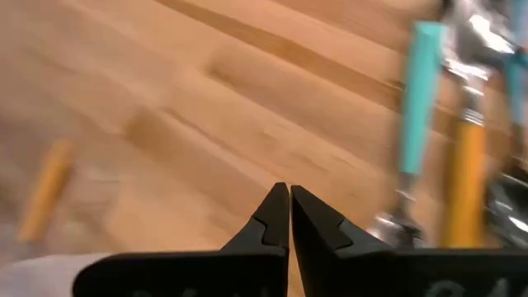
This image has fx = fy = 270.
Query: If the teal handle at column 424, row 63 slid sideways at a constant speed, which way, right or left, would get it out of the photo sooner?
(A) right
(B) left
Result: (A)
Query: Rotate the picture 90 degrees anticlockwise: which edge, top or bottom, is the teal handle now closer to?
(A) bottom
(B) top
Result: (B)
